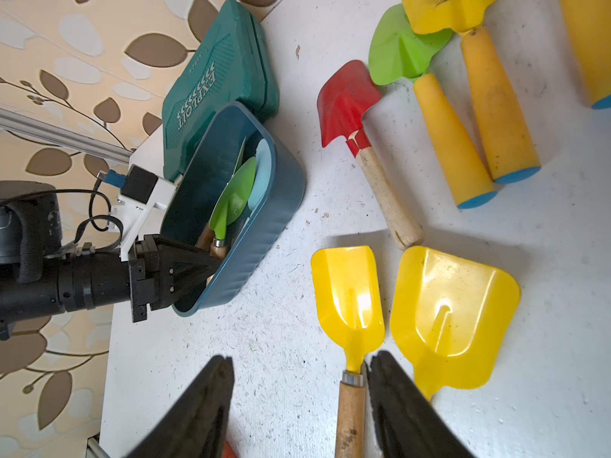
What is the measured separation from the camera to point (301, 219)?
0.977 feet

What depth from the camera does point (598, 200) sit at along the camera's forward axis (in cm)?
15.8

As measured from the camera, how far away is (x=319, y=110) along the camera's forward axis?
0.942 feet

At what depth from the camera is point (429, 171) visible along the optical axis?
0.219 meters

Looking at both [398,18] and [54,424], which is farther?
[54,424]

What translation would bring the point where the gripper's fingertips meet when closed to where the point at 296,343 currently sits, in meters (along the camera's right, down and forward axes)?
(-0.007, 0.067, 0.185)

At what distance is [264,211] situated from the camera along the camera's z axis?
258 mm

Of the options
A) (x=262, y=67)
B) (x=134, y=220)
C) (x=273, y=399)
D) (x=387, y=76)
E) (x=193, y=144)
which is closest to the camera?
(x=387, y=76)

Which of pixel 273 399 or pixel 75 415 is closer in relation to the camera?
pixel 273 399

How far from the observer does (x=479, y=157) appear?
7.21 inches

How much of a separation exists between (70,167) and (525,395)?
3.269 ft

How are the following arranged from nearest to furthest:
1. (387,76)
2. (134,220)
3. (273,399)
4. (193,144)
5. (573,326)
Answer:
(573,326), (387,76), (134,220), (273,399), (193,144)

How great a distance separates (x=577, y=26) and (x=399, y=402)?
8.64 inches

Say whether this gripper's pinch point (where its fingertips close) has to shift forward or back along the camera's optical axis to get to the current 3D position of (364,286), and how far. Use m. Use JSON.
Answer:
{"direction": "forward", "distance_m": 0.123}

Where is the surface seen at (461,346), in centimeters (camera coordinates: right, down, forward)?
(10.7, 7.6, 18.3)

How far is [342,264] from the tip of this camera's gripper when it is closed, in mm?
142

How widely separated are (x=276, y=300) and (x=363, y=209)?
0.472 feet

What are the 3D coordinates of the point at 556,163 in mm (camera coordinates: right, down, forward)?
(161, -40, 171)

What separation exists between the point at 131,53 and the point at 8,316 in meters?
0.471

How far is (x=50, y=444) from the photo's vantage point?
1.969 ft

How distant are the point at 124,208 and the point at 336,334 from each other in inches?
9.79

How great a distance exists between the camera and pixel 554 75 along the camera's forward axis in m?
0.177

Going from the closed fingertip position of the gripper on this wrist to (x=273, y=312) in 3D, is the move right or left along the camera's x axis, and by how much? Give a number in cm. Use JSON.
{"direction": "left", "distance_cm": 3.4}

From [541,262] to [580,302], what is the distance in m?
0.026

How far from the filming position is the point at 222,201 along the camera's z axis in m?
0.357

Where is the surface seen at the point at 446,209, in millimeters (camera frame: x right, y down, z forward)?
(111, -15, 208)

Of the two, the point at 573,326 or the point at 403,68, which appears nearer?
the point at 573,326
